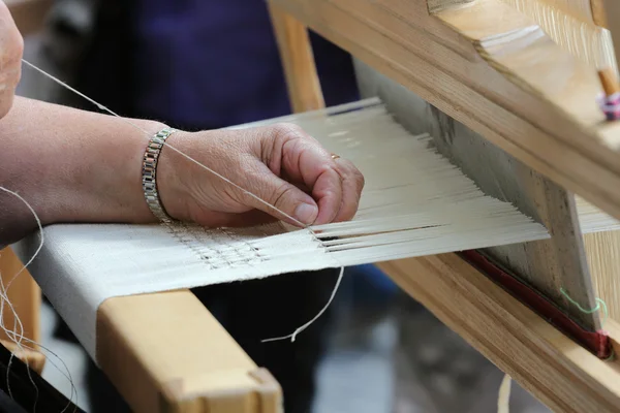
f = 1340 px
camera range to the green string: 74.5 centimetres
